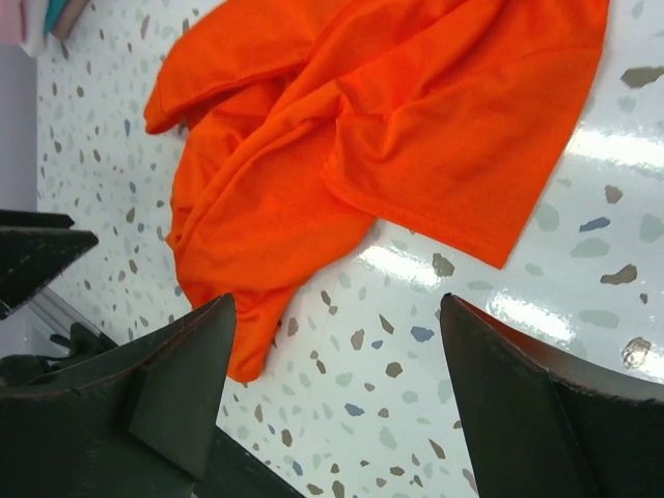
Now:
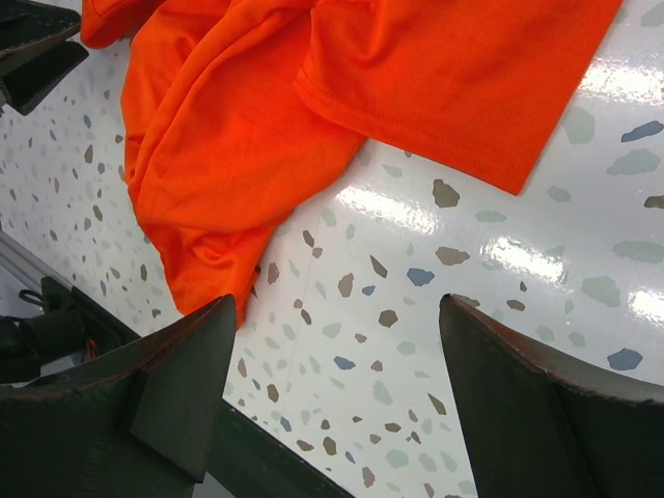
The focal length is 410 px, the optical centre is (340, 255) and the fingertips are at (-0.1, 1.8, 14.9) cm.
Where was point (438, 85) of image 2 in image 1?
[436, 180]
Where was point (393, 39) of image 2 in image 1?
[401, 144]
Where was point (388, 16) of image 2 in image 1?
[397, 126]
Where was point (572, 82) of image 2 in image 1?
[540, 184]
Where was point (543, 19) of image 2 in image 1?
[516, 137]
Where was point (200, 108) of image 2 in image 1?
[242, 189]
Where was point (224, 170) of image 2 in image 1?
[258, 239]
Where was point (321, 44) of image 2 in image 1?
[343, 144]
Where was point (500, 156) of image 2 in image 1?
[486, 237]
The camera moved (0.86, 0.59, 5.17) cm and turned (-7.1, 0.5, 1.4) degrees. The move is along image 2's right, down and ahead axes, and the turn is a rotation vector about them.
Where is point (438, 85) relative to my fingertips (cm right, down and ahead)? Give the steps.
In image 1: (436, 180)
Lens distortion: small
Corrected for the turn = (436, 180) rotated by (7.1, -0.5, -1.4) degrees = (433, 124)
Parallax in y = 124 - 85 = 39 px
Pixels from centre = 124 - 255 = -131 px
Depth = (focal length * move down - pixels from centre * move ahead) / parallax = (410 * 0.59 - (-131) * 5.17) / 39 = (241.9 - (-677.27)) / 39 = 919.17 / 39 = 23.6 cm
Right of the camera = (x - centre x) * depth / focal length = (438 - 340) * 23.6 / 410 = 5.6 cm
Down from the camera = (y - centre y) * depth / focal length = (85 - 255) * 23.6 / 410 = -9.8 cm
From the fingertips = (right, down, depth) - fingertips = (5.6, -9.8, 23.6) - (-0.1, 1.8, 14.9) = (5.7, -11.6, 8.7) cm
Between the fingers? no
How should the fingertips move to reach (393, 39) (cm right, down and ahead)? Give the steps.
In image 1: (401, 144)
Lens distortion: small
Corrected for the turn = (401, 144) rotated by (7.1, -0.5, -1.4) degrees = (396, 86)
Parallax in y = 86 - 39 = 47 px
Pixels from centre = 86 - 255 = -169 px
Depth = (focal length * move down - pixels from centre * move ahead) / parallax = (410 * 0.59 - (-169) * 5.17) / 47 = (241.9 - (-873.73)) / 47 = 1115.63 / 47 = 23.7 cm
Right of the camera = (x - centre x) * depth / focal length = (393 - 340) * 23.7 / 410 = 3.1 cm
Down from the camera = (y - centre y) * depth / focal length = (39 - 255) * 23.7 / 410 = -12.5 cm
From the fingertips = (right, down, depth) - fingertips = (3.1, -12.5, 23.7) - (-0.1, 1.8, 14.9) = (3.2, -14.3, 8.8) cm
Between the fingers? no
